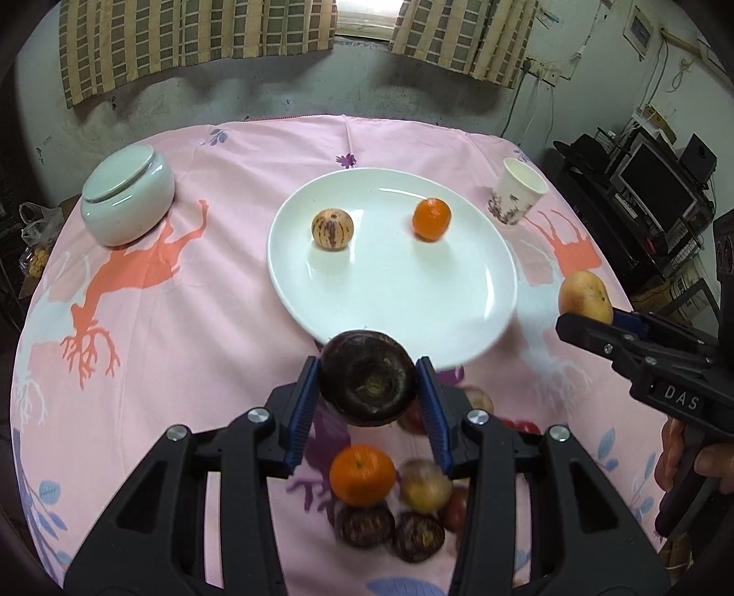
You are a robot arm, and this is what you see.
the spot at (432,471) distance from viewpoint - 16.8 cm
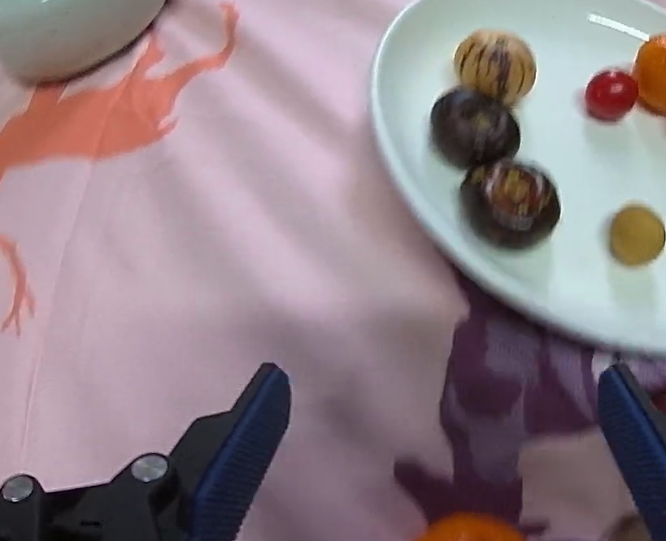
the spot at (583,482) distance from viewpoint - 16.4 cm
